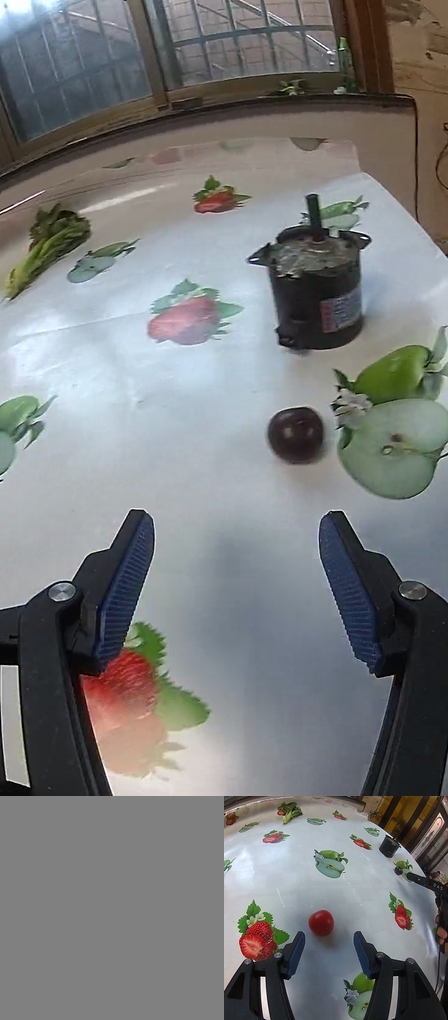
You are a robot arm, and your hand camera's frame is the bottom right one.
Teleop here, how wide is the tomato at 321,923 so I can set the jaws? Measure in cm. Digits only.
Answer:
3
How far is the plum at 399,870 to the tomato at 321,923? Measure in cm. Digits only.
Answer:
28
